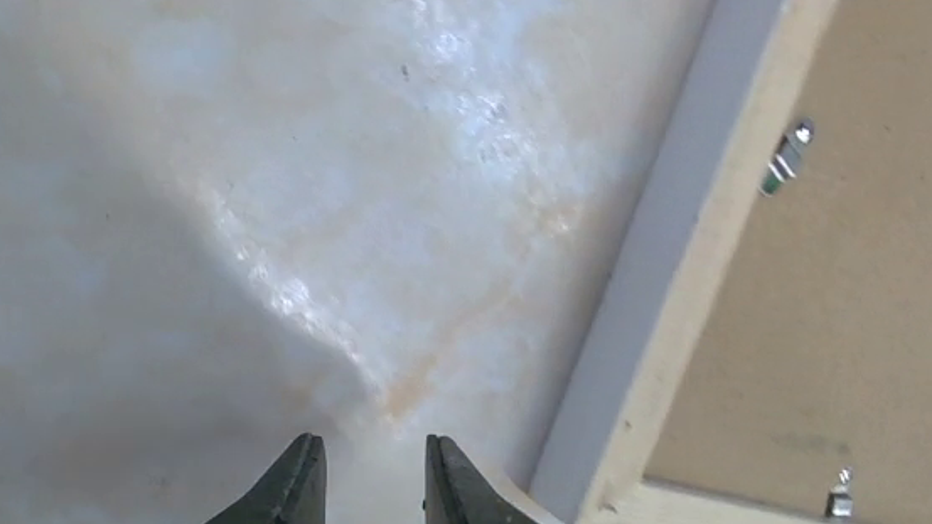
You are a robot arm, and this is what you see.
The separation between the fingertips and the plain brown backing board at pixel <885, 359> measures 17.6 cm.
